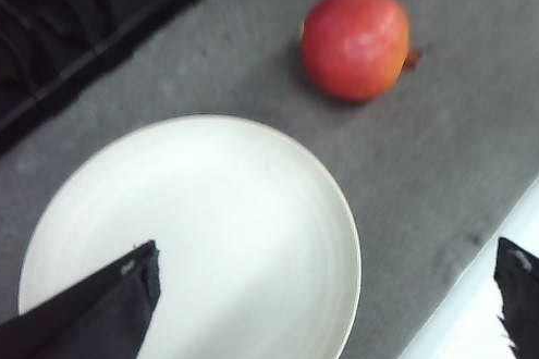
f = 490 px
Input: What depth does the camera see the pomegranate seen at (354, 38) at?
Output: Somewhere near 33.8 centimetres.
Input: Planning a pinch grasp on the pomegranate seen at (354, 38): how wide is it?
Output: Maybe 8.3 centimetres.
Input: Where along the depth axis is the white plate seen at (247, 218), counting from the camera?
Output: Roughly 34.2 centimetres from the viewpoint.
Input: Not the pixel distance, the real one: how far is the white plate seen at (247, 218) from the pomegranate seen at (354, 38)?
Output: 14.4 centimetres
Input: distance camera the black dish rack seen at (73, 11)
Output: 37.9 centimetres.
